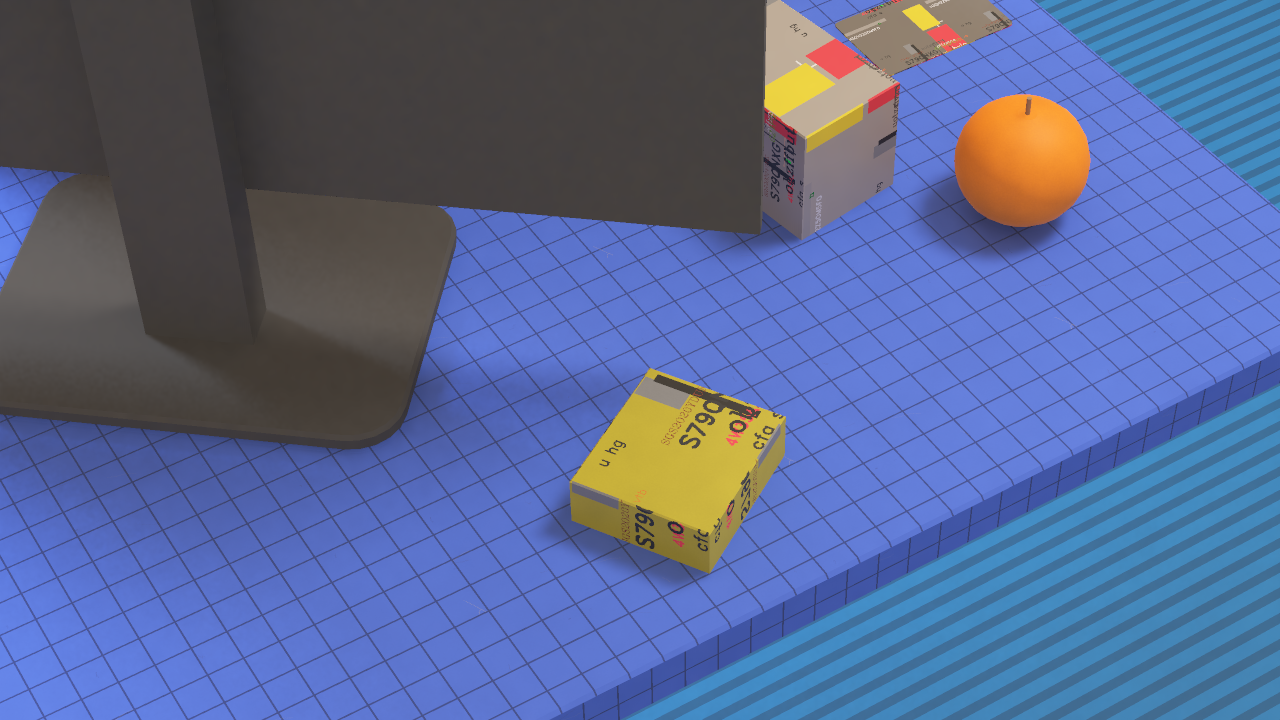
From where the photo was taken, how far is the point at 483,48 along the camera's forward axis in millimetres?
1132

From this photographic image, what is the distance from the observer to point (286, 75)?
3.809 ft

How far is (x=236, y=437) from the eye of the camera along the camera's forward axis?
1223 mm

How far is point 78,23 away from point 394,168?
16.1 centimetres

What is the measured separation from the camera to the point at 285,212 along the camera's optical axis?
4.337ft

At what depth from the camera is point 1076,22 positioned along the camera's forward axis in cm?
265.1

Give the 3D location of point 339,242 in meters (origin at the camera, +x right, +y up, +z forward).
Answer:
(-0.153, 0.060, 1.306)

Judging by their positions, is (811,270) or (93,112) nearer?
(93,112)

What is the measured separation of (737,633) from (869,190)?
0.943 feet

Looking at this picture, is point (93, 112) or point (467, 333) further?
point (467, 333)

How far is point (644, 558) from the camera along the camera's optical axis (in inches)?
46.08

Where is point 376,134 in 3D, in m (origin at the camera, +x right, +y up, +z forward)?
(-0.121, 0.104, 1.179)

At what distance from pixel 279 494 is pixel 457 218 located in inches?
7.97

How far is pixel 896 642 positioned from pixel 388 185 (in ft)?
3.302

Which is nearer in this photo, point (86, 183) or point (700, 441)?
point (700, 441)

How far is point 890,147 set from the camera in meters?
1.320

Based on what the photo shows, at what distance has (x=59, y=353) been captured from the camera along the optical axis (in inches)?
49.39

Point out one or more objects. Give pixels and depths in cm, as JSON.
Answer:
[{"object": "card", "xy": [919, 30], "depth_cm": 142.9}]
